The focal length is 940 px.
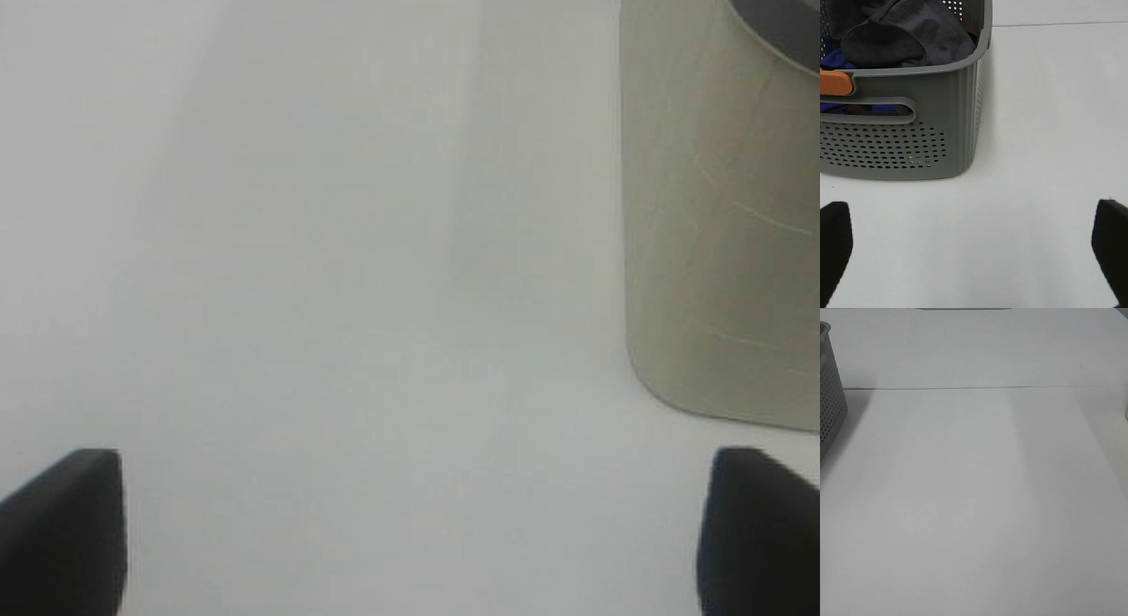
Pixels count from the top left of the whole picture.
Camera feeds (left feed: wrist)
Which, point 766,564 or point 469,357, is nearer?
point 766,564

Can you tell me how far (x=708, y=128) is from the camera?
311 mm

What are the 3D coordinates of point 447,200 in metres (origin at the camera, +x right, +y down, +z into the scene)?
(0.019, -0.056, 0.484)

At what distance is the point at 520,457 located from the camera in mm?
398

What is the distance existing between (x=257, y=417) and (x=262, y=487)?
0.032m

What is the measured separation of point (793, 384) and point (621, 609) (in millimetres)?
113

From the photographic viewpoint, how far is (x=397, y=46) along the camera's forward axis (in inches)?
21.86

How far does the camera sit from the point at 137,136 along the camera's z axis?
1.640 ft

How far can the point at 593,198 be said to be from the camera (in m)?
0.488

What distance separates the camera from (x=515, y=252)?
1.524 ft

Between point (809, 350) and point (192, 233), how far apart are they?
0.283 metres

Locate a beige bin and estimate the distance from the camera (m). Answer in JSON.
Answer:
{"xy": [788, 269], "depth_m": 0.323}

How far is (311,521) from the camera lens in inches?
14.84

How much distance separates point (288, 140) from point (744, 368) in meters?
0.263

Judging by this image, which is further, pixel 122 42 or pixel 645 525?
pixel 122 42

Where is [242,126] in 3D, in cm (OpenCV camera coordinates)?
(-9.1, -9.9, 50.8)

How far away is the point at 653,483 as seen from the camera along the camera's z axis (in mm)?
393

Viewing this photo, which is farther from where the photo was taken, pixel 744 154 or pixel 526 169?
pixel 526 169
